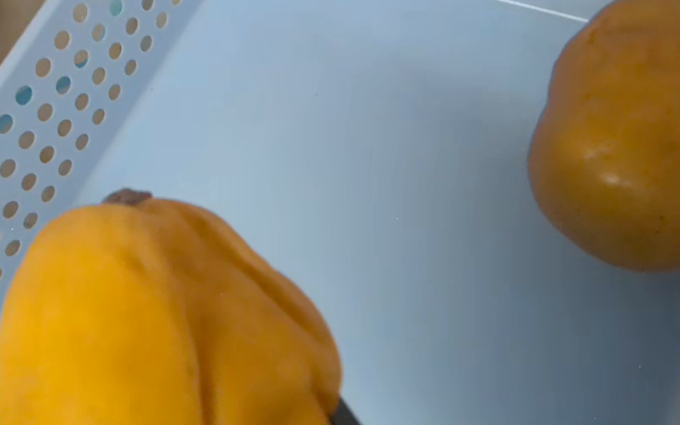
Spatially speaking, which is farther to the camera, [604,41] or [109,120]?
[109,120]

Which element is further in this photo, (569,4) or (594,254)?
(569,4)

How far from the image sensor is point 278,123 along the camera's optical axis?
0.884ft

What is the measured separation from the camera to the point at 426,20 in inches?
10.65

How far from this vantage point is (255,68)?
0.920ft

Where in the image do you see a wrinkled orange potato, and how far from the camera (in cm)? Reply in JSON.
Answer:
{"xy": [161, 397], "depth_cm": 6.9}

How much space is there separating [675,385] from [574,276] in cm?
3.5

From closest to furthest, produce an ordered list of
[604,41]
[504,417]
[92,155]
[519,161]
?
[604,41] < [504,417] < [519,161] < [92,155]

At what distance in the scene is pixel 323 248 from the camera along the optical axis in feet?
0.818

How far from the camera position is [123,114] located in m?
0.279

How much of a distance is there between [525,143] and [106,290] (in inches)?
8.01

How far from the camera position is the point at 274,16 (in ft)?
0.944

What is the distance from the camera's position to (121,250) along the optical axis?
7.4cm

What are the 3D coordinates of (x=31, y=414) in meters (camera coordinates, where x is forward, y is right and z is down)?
(0.067, -0.037, 0.023)

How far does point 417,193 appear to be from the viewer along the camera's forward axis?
249 millimetres

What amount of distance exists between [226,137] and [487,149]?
11.0cm

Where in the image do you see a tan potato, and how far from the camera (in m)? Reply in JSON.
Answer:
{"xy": [672, 125], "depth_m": 0.191}

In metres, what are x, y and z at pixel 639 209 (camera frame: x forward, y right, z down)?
(0.195, 0.078, -0.004)
